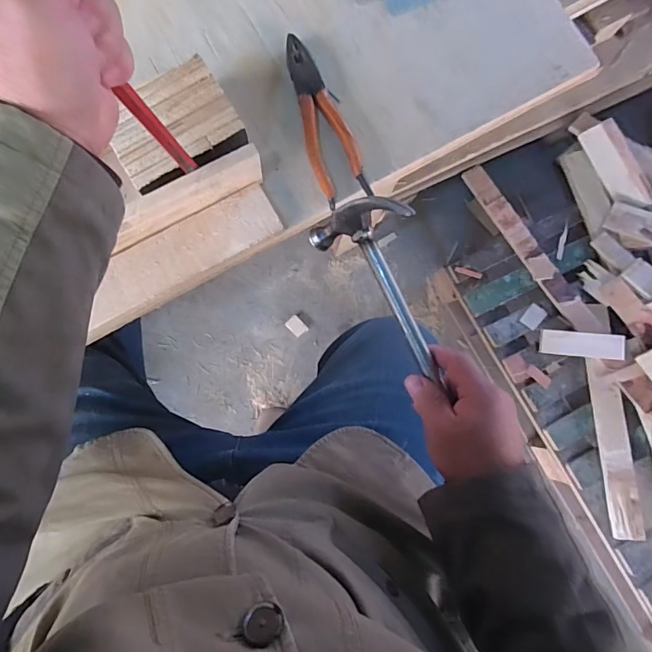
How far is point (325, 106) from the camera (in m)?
0.459
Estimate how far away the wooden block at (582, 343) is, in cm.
91.2
